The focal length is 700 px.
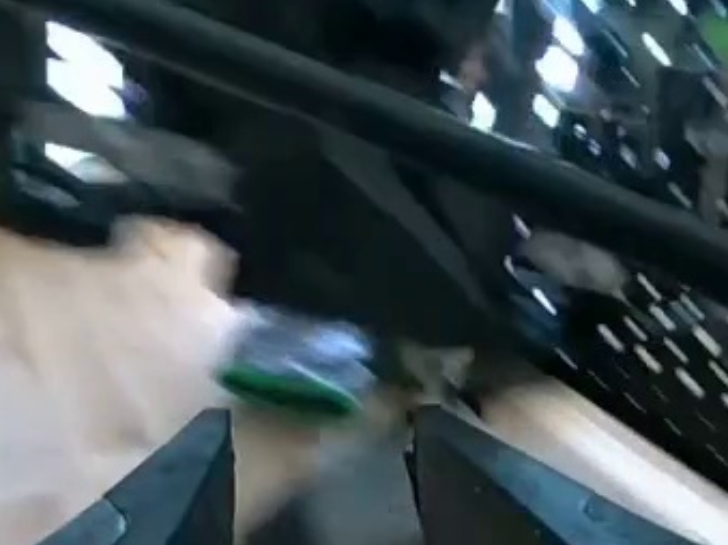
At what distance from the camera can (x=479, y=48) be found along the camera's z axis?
0.208 m

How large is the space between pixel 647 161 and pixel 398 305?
0.825 ft

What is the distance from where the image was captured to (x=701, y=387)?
381 millimetres

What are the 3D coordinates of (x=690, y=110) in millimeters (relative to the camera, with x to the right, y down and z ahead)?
(142, -71, 335)

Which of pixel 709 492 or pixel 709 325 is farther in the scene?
pixel 709 492

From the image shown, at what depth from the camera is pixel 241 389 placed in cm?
38.3

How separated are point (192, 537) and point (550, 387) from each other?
0.451 m

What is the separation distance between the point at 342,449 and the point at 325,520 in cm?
6.0

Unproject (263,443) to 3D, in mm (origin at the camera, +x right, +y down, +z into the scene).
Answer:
(-55, 93, 372)

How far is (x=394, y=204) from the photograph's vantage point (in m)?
0.156

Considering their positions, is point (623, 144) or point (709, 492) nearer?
point (623, 144)

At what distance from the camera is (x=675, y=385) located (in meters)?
0.391

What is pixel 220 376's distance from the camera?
39.6cm

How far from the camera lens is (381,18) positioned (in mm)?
203

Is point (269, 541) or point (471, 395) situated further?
point (471, 395)

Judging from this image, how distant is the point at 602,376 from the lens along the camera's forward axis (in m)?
0.430

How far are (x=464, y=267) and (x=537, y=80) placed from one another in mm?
269

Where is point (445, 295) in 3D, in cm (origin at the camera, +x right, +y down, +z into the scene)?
(1.6, 0.5, 14.8)

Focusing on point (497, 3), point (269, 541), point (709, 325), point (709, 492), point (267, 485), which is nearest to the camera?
point (497, 3)

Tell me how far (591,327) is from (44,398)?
12.65 inches

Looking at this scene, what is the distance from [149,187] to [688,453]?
0.334 metres

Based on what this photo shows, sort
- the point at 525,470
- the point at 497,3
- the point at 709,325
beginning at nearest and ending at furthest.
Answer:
the point at 525,470
the point at 497,3
the point at 709,325

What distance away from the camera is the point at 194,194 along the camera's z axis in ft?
0.569
